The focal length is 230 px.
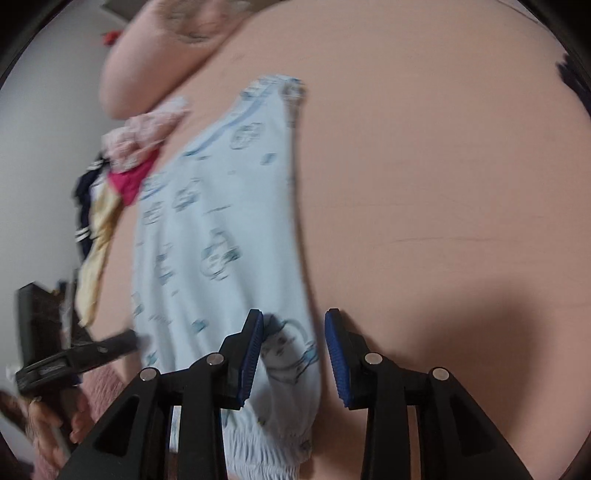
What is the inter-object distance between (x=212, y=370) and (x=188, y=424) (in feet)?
0.08

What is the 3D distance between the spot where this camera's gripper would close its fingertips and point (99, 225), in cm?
46.2

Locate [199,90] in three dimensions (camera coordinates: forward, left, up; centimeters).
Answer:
(41.7, 22.9, 40.2)

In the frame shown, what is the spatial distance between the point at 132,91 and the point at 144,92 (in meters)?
0.06

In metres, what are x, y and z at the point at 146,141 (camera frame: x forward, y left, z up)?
(0.341, 0.290, 0.223)

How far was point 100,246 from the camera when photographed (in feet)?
1.16

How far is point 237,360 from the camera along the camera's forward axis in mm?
74

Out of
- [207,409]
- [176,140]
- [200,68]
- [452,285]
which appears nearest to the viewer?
[207,409]

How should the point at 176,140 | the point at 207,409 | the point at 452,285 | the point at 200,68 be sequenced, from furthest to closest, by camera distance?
1. the point at 200,68
2. the point at 176,140
3. the point at 452,285
4. the point at 207,409

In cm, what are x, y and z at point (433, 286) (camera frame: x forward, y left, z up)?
(9.3, -6.7, -1.6)

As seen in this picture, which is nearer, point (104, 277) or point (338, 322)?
point (338, 322)

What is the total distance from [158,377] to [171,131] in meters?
0.46

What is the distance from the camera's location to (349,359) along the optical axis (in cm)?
7.4

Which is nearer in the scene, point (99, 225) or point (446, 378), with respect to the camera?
point (446, 378)

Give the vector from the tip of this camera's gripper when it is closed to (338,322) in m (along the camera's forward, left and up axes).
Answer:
(-0.033, -0.019, 0.006)

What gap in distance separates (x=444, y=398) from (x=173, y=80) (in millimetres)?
952

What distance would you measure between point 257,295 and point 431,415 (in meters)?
0.10

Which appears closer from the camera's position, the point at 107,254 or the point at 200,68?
the point at 107,254

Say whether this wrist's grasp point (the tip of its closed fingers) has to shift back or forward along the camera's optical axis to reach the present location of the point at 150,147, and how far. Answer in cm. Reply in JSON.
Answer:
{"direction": "forward", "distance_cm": 21.4}

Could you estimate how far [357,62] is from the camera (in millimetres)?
169

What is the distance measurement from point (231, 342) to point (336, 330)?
1.72 inches

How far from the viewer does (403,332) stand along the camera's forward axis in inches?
3.75

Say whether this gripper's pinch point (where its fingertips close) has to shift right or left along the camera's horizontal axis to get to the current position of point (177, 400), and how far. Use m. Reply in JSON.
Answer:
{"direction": "left", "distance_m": 0.041}

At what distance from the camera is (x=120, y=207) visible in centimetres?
35.1

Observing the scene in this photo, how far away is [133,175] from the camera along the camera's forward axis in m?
0.33

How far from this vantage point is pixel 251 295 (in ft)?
0.41

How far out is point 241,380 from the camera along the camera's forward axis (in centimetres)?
6.6
